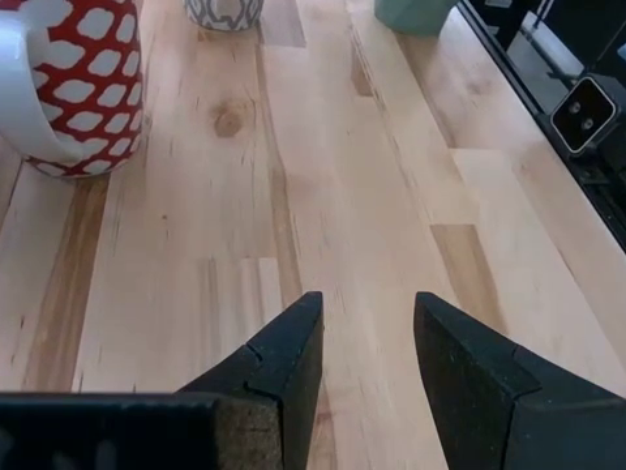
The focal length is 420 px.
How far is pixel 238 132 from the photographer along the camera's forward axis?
0.911 ft

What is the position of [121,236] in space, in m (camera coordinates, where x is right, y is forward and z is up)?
(-0.096, 0.217, -0.001)

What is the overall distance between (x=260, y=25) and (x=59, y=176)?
21.9 centimetres

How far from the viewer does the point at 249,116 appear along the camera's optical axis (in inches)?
11.37

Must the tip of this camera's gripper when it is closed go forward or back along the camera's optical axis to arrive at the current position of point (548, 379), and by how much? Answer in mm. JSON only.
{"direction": "back", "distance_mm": 48}

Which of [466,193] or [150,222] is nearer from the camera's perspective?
[150,222]

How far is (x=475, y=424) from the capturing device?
0.231 ft

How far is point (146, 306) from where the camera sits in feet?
0.645

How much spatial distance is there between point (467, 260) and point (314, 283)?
92mm

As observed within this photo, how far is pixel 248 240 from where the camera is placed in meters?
0.226

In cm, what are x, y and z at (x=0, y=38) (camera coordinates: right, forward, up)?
(-10.6, 14.9, 6.7)

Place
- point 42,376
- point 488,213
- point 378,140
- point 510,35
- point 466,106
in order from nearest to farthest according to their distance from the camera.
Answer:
1. point 42,376
2. point 488,213
3. point 378,140
4. point 466,106
5. point 510,35

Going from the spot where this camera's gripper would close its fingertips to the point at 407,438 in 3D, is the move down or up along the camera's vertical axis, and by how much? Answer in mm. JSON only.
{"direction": "down", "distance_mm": 66}

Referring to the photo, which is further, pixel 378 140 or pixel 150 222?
pixel 378 140

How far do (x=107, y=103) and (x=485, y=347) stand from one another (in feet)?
0.651

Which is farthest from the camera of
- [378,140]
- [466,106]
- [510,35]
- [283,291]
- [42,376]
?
[510,35]

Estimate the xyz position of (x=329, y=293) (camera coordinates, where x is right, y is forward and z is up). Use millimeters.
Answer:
(8, 214, -29)

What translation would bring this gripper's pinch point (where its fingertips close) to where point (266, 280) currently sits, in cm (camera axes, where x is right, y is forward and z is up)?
(-3.9, 10.5, -0.2)

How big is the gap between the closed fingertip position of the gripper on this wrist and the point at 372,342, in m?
0.098

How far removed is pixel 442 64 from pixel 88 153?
0.299 meters

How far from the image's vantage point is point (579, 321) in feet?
0.737

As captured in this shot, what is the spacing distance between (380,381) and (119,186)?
0.564 ft

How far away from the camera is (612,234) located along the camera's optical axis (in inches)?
10.67

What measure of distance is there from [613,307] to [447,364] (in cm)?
21.4

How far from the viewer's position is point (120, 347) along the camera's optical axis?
183mm

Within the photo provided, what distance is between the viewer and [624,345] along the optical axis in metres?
0.219

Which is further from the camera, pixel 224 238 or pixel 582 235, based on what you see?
pixel 582 235
